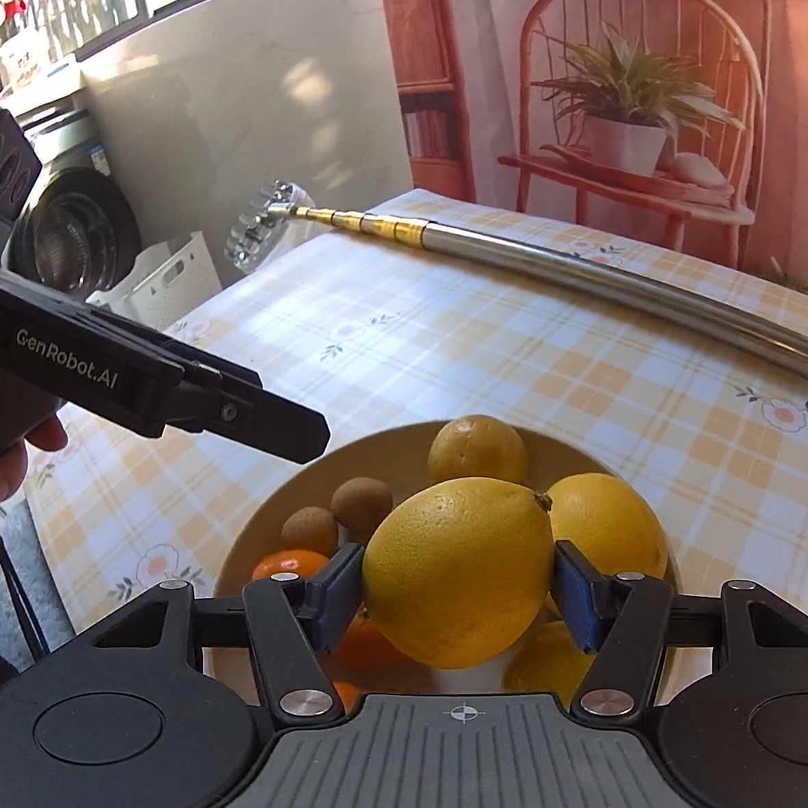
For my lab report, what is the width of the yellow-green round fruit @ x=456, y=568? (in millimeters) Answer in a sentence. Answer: The span of the yellow-green round fruit @ x=456, y=568 from edge to edge is 45 millimetres.
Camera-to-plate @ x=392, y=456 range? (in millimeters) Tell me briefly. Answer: The depth at the plate @ x=392, y=456 is 261 millimetres.
